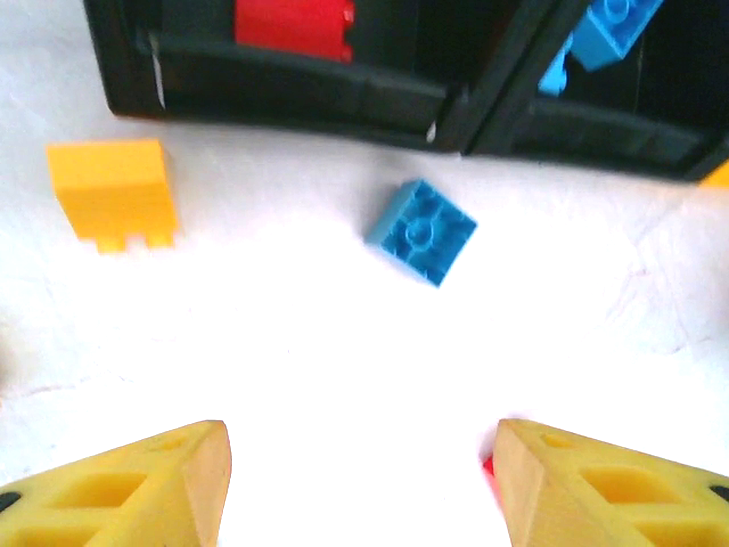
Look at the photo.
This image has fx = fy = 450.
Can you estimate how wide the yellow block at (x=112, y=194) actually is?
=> Somewhere near 1.3 inches.
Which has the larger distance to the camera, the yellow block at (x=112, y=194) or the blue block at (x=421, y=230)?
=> The blue block is the farther one.
